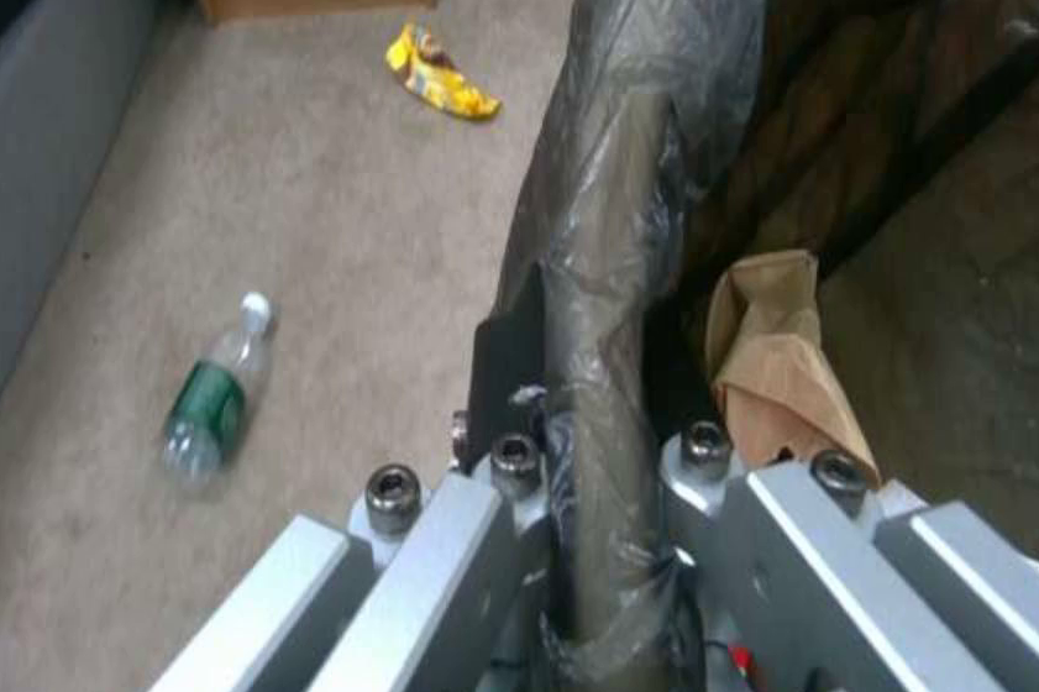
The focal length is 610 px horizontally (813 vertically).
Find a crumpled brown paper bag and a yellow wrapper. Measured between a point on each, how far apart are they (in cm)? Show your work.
Crumpled brown paper bag: at (778, 357), depth: about 22.5 cm
Yellow wrapper: at (441, 79), depth: about 85.3 cm
Difference in the image plane: about 31.2 cm
Depth difference = 85.3 - 22.5 = 62.8 cm
Total distance = sqrt(difference in the image plane^2 + depth difference^2) = sqrt(31.2^2 + 62.8^2) = 70.1 cm
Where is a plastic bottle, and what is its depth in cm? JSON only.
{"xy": [215, 396], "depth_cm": 56.2}
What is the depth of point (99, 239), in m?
0.763
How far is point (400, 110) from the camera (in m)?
0.869
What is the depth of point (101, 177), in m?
0.822
